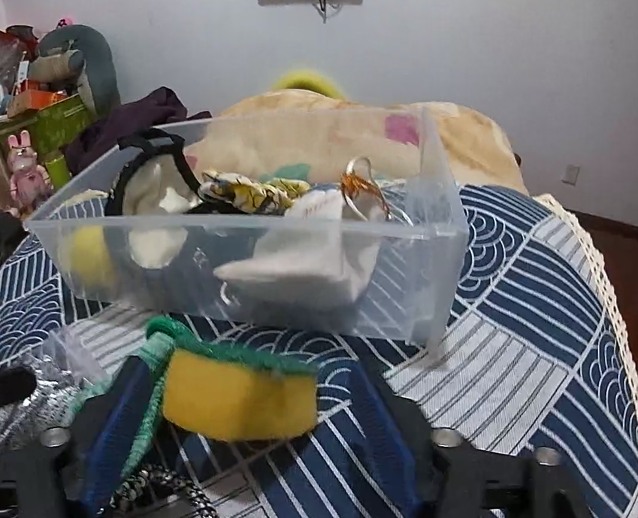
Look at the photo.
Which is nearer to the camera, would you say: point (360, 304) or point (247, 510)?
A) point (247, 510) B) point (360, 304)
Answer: A)
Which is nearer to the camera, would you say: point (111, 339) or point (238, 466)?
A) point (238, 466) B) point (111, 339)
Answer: A)
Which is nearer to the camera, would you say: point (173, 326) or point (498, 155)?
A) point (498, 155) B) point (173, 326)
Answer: B)
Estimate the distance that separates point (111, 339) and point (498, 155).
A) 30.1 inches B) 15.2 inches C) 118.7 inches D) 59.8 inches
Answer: A)
